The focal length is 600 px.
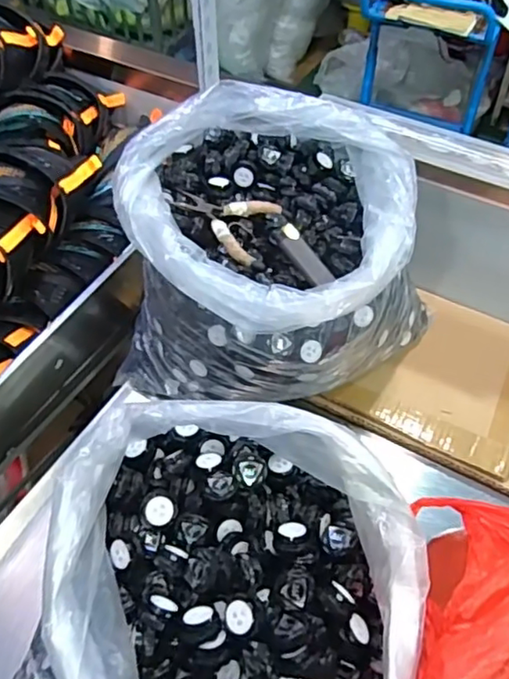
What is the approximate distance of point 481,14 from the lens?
1.659 meters

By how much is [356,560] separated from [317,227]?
31.1 centimetres

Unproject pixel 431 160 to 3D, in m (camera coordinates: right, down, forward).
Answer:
(0.196, -0.198, 0.653)

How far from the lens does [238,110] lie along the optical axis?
58.7 cm

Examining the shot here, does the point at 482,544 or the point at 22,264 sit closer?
the point at 482,544

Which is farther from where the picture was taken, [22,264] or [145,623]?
[22,264]

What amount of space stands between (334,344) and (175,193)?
22.4 centimetres

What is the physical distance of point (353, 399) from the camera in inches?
26.19

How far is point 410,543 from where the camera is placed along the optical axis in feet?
1.312

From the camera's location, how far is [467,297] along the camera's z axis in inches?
29.11

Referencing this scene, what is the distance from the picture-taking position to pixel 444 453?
62.3 cm

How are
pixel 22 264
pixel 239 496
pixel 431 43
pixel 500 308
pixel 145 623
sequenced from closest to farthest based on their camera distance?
1. pixel 145 623
2. pixel 239 496
3. pixel 22 264
4. pixel 500 308
5. pixel 431 43

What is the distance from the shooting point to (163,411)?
438 millimetres

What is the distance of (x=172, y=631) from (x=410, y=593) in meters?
0.158

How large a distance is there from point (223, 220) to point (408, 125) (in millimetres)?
276

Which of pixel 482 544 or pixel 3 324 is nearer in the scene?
pixel 482 544

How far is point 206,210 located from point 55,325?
195mm

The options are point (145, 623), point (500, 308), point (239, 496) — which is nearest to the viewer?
point (145, 623)

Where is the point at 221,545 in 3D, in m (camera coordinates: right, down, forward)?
(-0.024, 0.149, 0.440)

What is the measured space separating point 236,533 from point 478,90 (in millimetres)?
1832

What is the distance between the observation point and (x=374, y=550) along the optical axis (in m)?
0.410

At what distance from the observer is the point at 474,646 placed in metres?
0.370

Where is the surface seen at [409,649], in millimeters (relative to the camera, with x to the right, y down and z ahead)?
(98, 195, 379)
